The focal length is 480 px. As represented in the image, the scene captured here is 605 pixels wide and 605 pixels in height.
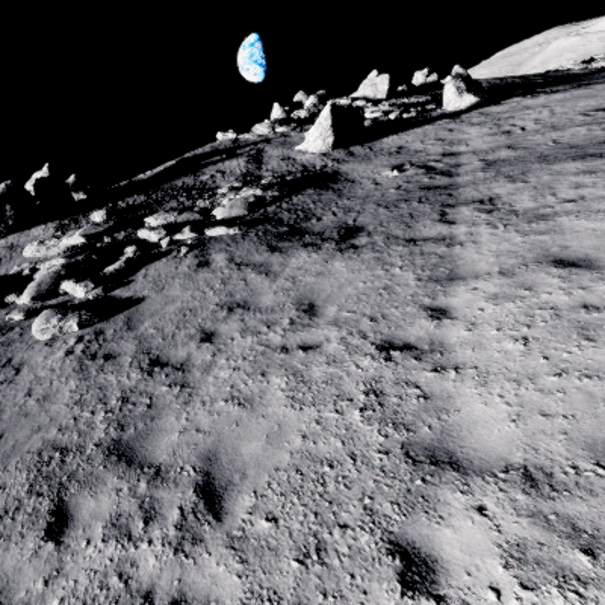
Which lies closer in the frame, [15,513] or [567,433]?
[567,433]

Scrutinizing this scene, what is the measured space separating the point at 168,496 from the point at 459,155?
1486 centimetres

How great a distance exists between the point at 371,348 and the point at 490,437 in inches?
94.7

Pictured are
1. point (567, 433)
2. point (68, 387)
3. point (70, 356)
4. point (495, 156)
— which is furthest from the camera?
point (495, 156)

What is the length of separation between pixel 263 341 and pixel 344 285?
2.08m

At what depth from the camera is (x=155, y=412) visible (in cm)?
718

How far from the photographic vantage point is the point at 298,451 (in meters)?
5.55

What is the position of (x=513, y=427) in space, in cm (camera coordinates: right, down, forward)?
(201, 120, 489)

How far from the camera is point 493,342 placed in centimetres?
626

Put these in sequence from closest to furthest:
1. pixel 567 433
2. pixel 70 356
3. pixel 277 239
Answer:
pixel 567 433, pixel 70 356, pixel 277 239

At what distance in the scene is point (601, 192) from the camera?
9298 mm

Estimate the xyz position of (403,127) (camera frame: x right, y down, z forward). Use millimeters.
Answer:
(4897, -8707, 24673)

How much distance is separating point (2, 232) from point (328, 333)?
17.7m

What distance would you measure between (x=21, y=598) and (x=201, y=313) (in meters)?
5.99

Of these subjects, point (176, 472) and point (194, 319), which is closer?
point (176, 472)

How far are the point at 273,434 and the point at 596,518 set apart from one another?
3.32 m

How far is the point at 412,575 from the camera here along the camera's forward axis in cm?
391

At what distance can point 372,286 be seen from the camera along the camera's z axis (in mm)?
8943

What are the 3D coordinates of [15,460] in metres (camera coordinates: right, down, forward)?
(-4.28, 2.35, 6.84)

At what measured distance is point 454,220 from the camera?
10.9 m

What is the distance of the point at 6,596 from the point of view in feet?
15.7

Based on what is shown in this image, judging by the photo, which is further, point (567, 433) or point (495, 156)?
point (495, 156)

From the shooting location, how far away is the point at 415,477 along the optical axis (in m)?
4.77
